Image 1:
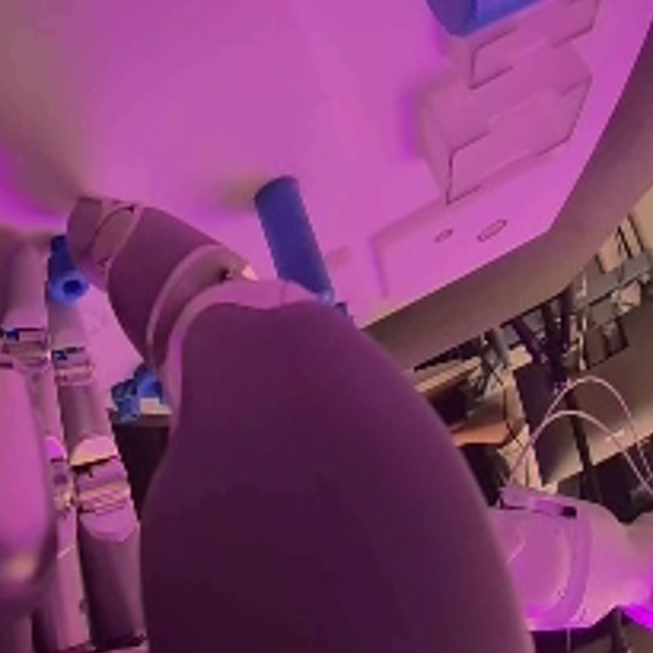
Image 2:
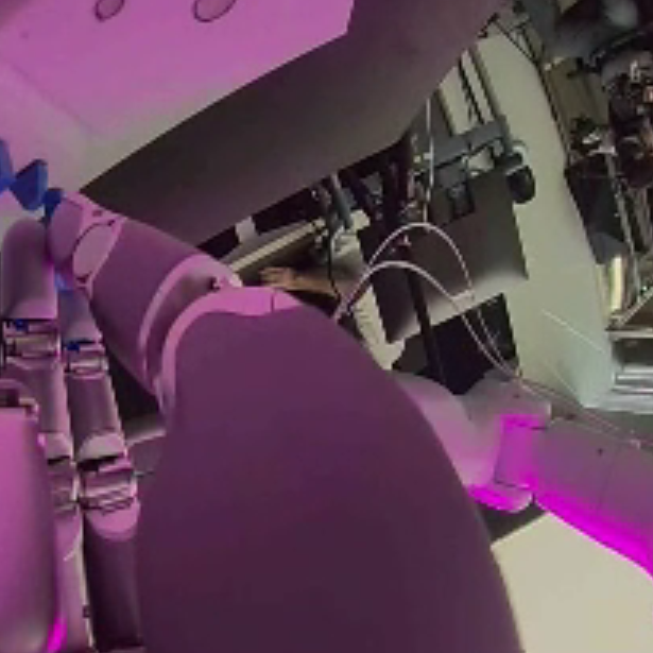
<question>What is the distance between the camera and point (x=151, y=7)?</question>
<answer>Its depth is about 0.15 m.</answer>
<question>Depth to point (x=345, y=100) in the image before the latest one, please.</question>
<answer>Close to 0.14 m.</answer>
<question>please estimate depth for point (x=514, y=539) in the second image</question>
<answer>2.57 m.</answer>
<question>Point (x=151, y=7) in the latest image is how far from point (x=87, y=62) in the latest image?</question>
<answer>Approximately 0.03 m.</answer>
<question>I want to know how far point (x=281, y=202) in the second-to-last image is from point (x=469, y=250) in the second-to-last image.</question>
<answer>approx 0.21 m</answer>
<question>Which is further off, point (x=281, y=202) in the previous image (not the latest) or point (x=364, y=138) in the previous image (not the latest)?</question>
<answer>Point (x=364, y=138) in the previous image (not the latest), it's more distant.</answer>
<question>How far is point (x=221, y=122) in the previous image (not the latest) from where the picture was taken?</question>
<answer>About 0.13 m from the camera.</answer>
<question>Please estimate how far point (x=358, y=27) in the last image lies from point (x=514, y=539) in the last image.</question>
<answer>Estimated: 2.84 m.</answer>
